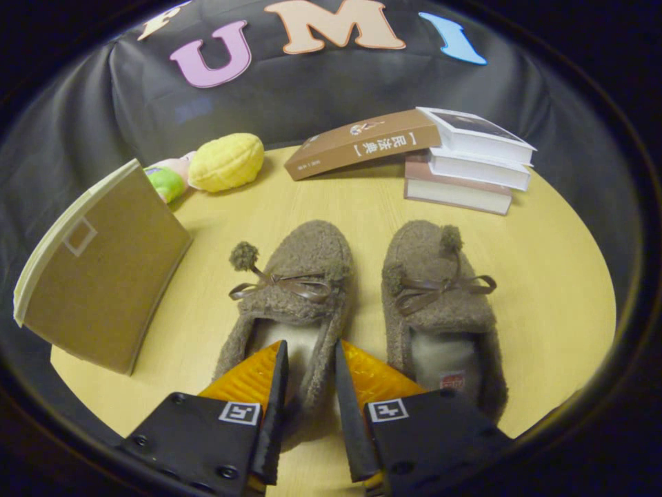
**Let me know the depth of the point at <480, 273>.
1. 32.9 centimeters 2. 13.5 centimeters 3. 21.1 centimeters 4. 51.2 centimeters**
3.

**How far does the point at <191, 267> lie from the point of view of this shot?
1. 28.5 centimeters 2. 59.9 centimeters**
1.

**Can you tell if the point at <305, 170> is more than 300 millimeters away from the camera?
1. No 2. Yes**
2.

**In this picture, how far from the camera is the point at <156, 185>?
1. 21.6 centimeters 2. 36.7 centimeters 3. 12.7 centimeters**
2.

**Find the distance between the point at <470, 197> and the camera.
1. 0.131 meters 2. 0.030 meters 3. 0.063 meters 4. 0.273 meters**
4.

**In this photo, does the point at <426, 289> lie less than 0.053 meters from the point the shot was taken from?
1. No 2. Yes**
1.

